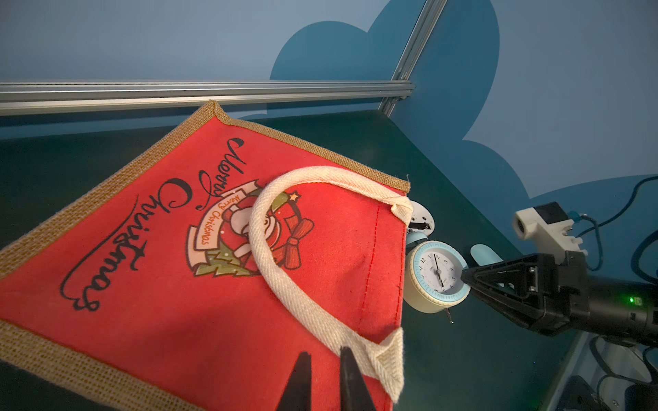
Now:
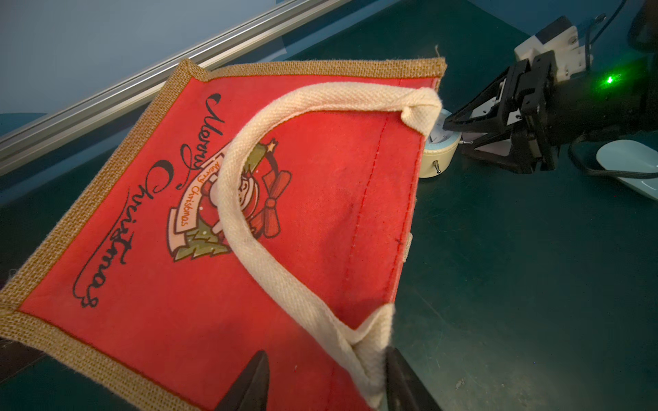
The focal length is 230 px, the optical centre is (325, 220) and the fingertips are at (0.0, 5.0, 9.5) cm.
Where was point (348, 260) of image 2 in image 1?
[363, 296]
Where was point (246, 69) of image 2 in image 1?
[270, 131]
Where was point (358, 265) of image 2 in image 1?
[372, 300]
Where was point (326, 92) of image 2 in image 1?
[345, 176]
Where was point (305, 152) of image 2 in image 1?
[324, 210]
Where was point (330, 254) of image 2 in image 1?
[347, 290]
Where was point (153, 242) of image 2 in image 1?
[171, 254]
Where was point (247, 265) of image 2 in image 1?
[277, 289]
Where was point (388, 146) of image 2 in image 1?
[383, 224]
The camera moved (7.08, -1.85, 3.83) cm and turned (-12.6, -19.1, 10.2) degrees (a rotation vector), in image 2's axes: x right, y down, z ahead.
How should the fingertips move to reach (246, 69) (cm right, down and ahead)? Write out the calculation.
Same point in image 1: (270, 131)
Lens distortion: small
With the camera's turn undone = (270, 131) rotated by (12.6, 19.1, -10.2) degrees = (325, 77)
Parallax in x = 325 − 246 = 79 px
Pixels from centre = 325 − 325 = 0 px
Depth = (focal length × move right − pixels from centre × move ahead) ÷ parallax = (230 × 7.08 − 0 × 3.83) ÷ 79 = (1628.4 − 0) ÷ 79 = 1628.4 ÷ 79 = 20.6 cm
Right of the camera ≈ -7.0 cm
Down from the camera ≈ -12.7 cm
Offset = (right, down, depth) − fingertips = (-7.0, -12.7, 20.6) − (0.0, 5.0, 9.5) = (-7.0, -17.7, 11.1) cm
Between the fingers? no
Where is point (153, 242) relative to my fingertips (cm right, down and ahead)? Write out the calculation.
Same point in image 1: (171, 254)
Lens distortion: small
With the camera's turn undone = (171, 254) rotated by (12.6, 19.1, -10.2) degrees = (269, 218)
Parallax in x = 269 − 153 = 116 px
Pixels from centre = 269 − 325 = -56 px
Depth = (focal length × move right − pixels from centre × move ahead) ÷ parallax = (230 × 7.08 − (-56) × 3.83) ÷ 116 = (1628.4 − (-214.48)) ÷ 116 = 1842.88 ÷ 116 = 15.9 cm
Right of the camera = (x − centre x) × depth ÷ focal length = (153 − 325) × 15.9 ÷ 230 = -11.9 cm
Down from the camera = (y − centre y) × depth ÷ focal length = (242 − 220) × 15.9 ÷ 230 = 1.5 cm
Offset = (right, down, depth) − fingertips = (-11.9, 1.5, 15.9) − (0.0, 5.0, 9.5) = (-11.9, -3.5, 6.4) cm
Between the fingers? no
